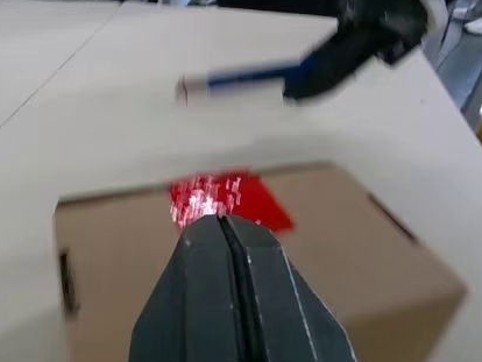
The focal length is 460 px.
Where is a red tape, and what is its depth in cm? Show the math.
Position in the image: (217, 198)
Edges: (170, 198), (281, 204)
Apparent size = sqrt((281 - 170)^2 + (204 - 198)^2) = 111 px
Real size ≈ 5.3 cm
Distance from the camera = focal length * real size / apparent size = 460 * 5.3 / 111 = 22.0 cm
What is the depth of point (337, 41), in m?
0.315
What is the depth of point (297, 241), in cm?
19.8
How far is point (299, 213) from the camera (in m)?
0.213
